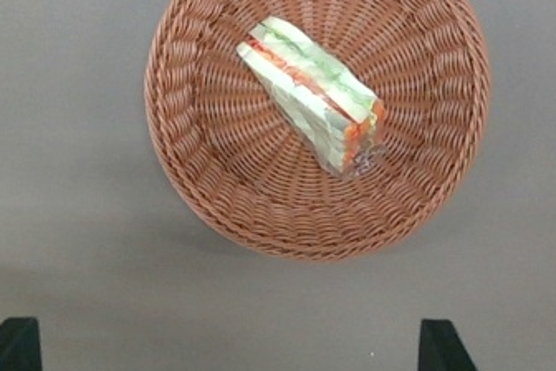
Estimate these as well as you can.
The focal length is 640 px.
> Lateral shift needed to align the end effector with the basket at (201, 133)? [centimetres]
It's 6.0cm to the left.
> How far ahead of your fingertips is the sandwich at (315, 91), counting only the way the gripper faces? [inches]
Roughly 13.6in.
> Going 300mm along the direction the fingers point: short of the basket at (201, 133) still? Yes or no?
Yes
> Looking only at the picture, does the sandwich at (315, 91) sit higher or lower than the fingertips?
The sandwich at (315, 91) is higher in the picture.
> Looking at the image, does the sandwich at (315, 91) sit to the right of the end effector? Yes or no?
Yes
